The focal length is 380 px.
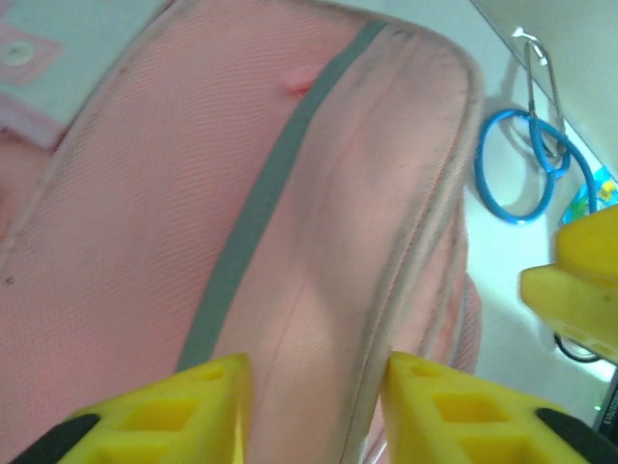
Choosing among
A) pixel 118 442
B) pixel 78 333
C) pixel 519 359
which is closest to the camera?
pixel 118 442

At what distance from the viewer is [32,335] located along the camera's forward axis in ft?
0.414

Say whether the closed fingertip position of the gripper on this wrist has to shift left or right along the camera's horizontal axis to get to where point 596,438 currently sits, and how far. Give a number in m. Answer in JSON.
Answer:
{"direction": "right", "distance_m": 0.042}

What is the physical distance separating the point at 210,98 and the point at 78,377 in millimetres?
114

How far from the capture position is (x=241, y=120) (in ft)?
0.512

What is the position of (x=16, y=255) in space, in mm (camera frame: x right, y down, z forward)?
(-100, 8, 129)

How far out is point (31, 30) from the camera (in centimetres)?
15.1

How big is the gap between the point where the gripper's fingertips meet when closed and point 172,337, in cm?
6.7

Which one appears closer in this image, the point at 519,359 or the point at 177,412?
the point at 177,412

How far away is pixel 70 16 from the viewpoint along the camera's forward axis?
157mm

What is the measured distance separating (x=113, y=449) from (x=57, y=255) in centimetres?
9.6

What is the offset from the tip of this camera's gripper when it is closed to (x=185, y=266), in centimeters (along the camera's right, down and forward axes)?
(-4.8, -2.2, 4.8)

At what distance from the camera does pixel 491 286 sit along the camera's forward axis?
0.355m

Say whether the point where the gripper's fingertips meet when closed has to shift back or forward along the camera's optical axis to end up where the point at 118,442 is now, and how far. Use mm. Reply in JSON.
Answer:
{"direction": "back", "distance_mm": 34}

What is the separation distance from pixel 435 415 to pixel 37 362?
12.9cm

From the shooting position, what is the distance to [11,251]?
0.129 metres

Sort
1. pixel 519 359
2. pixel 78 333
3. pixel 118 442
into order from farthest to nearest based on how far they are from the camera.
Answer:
1. pixel 519 359
2. pixel 78 333
3. pixel 118 442

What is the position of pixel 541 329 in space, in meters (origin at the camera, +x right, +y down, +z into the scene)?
(0.227, 0.096, 0.369)

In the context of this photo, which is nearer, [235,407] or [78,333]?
[235,407]

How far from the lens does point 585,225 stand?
115 mm

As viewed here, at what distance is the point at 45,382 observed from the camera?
12.6cm

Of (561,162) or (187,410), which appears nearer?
(187,410)

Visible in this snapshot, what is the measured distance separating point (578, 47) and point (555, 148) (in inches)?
5.96

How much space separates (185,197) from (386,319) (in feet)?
0.300

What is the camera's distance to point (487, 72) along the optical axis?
409mm

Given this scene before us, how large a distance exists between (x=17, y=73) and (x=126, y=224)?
71mm

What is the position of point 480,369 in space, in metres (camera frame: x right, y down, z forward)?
(0.152, 0.123, 0.335)
